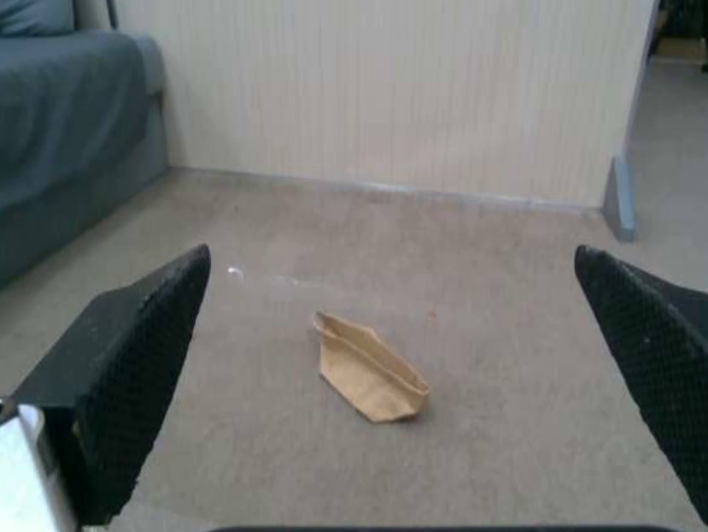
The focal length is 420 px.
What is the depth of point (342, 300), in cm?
74.3
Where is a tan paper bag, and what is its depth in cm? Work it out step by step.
Position in the image: (372, 378)
Edge pixels: (314, 320), (412, 415)
Span in the image = sqrt((412 - 314)^2 + (415 - 320)^2) = 136 px
Real span ≈ 19.8 cm
Distance from the camera = focal length * real span / span in the image = 420 * 19.8 / 136 = 61.1 cm
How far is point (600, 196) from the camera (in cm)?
103.3
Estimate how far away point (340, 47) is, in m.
1.038
